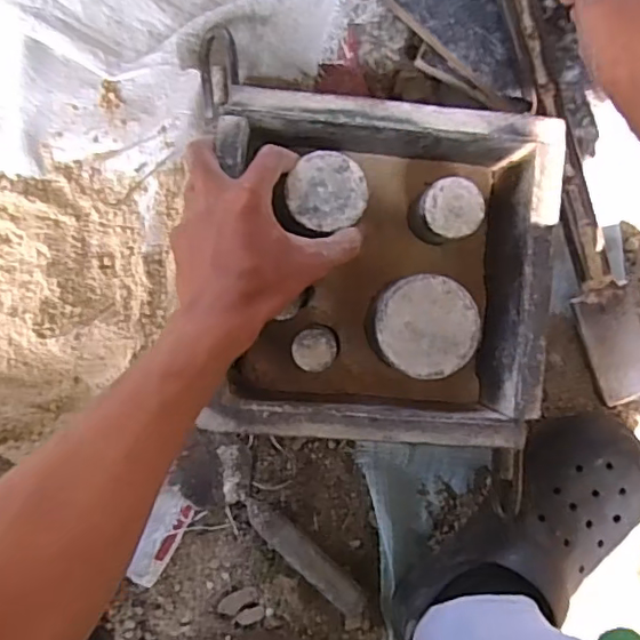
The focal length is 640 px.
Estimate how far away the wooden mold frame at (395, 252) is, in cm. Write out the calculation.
Edge pixels: (201, 413), (537, 413)
Real size ≈ 25.4 cm
Size in pixels = 537 - 201 = 336 px
Depth = focal length · real size / size in pixels = 640 · 25.4 / 336 = 48.4 cm
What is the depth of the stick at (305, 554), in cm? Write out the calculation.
Edge pixels: (245, 497), (366, 617)
Real size ≈ 15.1 cm
Size in pixels = √((366 - 245)² + (617 - 497)²) = 170 px
Depth = focal length · real size / size in pixels = 640 · 15.1 / 170 = 56.8 cm
